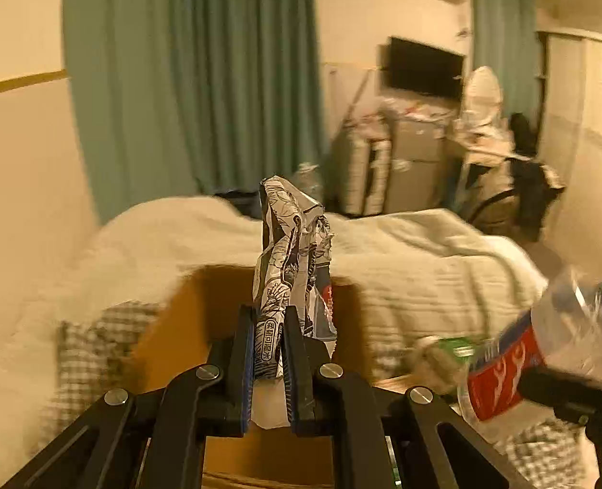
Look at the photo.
Q1. Point to the crumpled black-and-white printed packet, then give the depth in cm.
A1. (293, 266), 14.3 cm

Q2. Where in the image can you see a cream blanket?
A2. (421, 247)

Q3. Now find how far pixel (262, 458) is from pixel (174, 140). (in cm) Number only.
A3. 155.3

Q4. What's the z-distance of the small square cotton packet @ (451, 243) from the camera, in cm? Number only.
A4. not visible

Q5. which of the open cardboard box @ (200, 324) and pixel (167, 15) does the camera see from farther away
A5. pixel (167, 15)

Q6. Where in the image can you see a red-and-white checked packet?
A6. can't see any red-and-white checked packet

